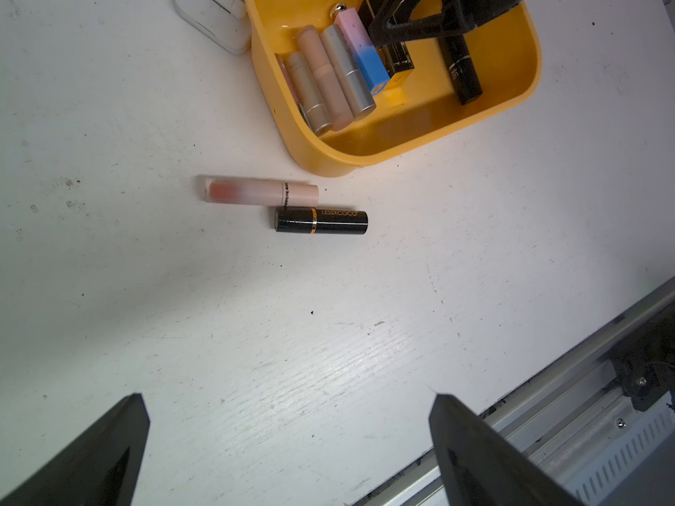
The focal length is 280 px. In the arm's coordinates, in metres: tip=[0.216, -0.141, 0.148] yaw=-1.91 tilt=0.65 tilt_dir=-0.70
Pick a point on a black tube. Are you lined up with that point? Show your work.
Black tube: pixel (320, 222)
Spot straight below the gripper: (253, 340)
Error right in the image ≈ 0.052 m
Error up in the image ≈ 0.088 m
Image right, in the arm's axes = (cos(yaw), sin(yaw)) = (cos(-1.91), sin(-1.91)) = (-0.333, -0.943)
Image up, in the arm's axes = (-sin(yaw), cos(yaw)) = (0.943, -0.333)
Move = error right × image right + error up × image up = 0.052 × (-0.333, -0.943) + 0.088 × (0.943, -0.333) = (0.066, -0.078) m
Goal = tip + move = (0.216, -0.141) + (0.066, -0.078) = (0.282, -0.219) m
Length of the move = √(0.066² + (-0.078)²) = 0.102 m
Lined up (within 0.02 m)? 0.102 ≥ 0.02, so no
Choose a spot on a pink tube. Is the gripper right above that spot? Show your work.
Pink tube: pixel (259, 192)
Spot straight below the gripper: (253, 340)
Error right in the image ≈ 0.002 m
Error up in the image ≈ 0.109 m
Image right, in the arm's axes = (cos(yaw), sin(yaw)) = (cos(-1.91), sin(-1.91)) = (-0.333, -0.943)
Image up, in the arm's axes = (-sin(yaw), cos(yaw)) = (0.943, -0.333)
Move = error right × image right + error up × image up = 0.002 × (-0.333, -0.943) + 0.109 × (0.943, -0.333) = (0.102, -0.038) m
Goal = tip + move = (0.216, -0.141) + (0.102, -0.038) = (0.318, -0.179) m
Length of the move = √(0.102² + (-0.038)²) = 0.109 m
Lined up (within 0.02 m)? 0.109 ≥ 0.02, so no
